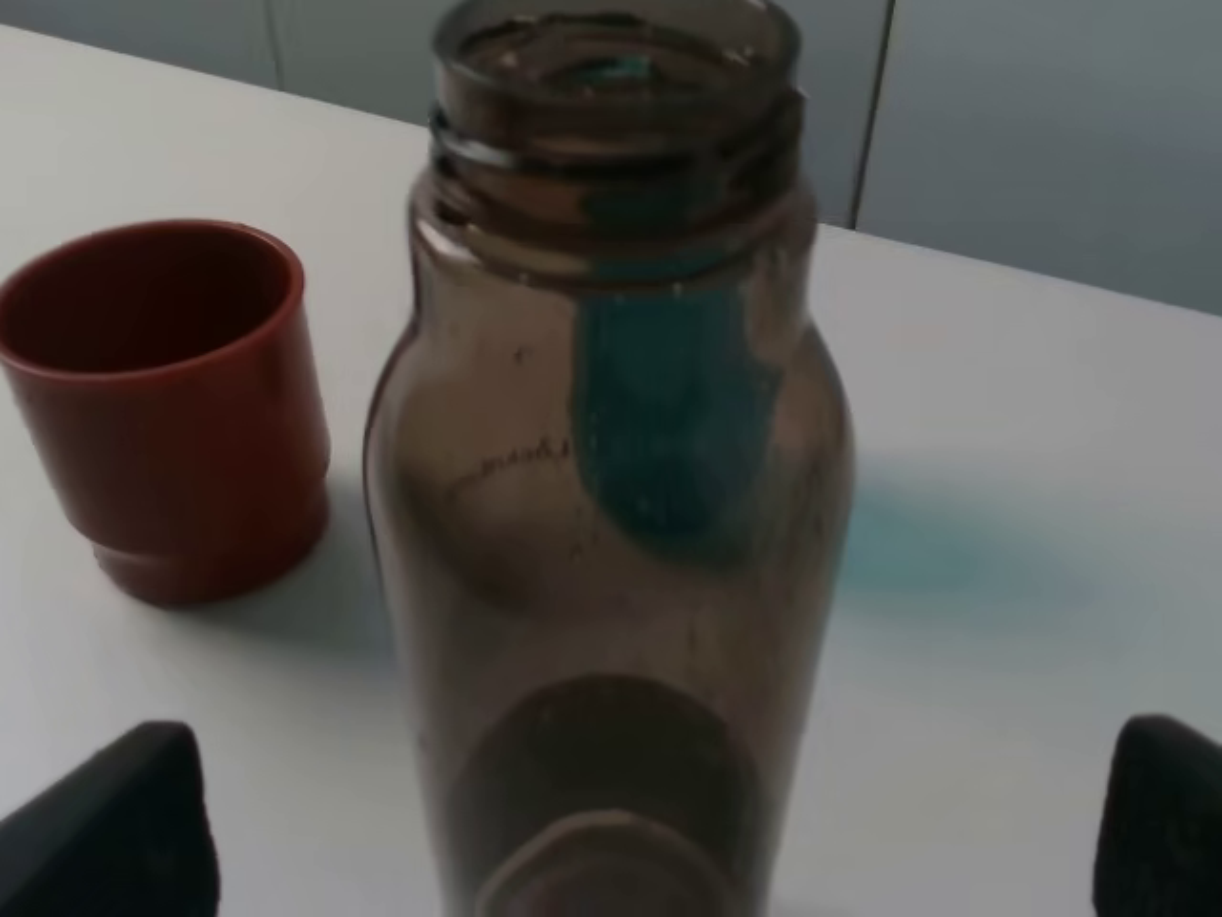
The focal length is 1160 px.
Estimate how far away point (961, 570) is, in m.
0.37
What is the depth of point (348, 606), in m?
0.35
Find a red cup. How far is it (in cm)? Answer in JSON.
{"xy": [121, 411], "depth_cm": 28.0}
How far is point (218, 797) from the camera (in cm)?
29.6
